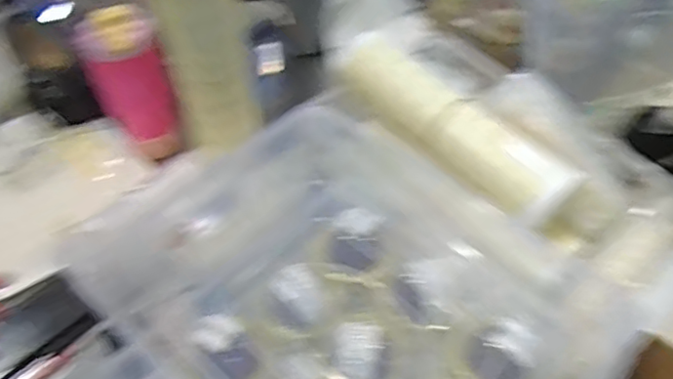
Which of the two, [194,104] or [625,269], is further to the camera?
[194,104]

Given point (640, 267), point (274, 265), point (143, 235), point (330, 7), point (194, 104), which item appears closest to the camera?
point (274, 265)

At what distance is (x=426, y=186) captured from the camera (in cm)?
62.3

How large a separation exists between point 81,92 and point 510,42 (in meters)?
0.711

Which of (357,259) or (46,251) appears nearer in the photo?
(357,259)

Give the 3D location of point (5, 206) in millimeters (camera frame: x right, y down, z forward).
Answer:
(-487, 25, 870)

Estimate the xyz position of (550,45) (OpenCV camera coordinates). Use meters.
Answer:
(0.351, -0.236, 0.970)

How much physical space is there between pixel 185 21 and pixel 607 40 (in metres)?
0.663

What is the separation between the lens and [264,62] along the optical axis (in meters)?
0.996

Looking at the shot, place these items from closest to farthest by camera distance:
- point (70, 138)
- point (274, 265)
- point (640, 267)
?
point (274, 265)
point (640, 267)
point (70, 138)

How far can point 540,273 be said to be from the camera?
67.5 cm

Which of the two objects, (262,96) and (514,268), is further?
(262,96)

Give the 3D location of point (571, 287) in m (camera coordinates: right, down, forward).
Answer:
(0.263, 0.110, 0.662)

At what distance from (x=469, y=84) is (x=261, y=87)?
1.330 ft

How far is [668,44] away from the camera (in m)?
0.944

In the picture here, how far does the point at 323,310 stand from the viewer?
55.2 centimetres

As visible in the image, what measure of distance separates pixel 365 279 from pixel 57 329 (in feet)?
1.289

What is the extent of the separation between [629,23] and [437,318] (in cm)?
64.8

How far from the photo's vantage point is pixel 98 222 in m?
0.729

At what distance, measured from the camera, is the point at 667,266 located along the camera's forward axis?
2.113ft

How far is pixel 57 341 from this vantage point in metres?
0.708

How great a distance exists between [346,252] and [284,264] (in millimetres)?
80

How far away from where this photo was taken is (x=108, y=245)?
736 millimetres
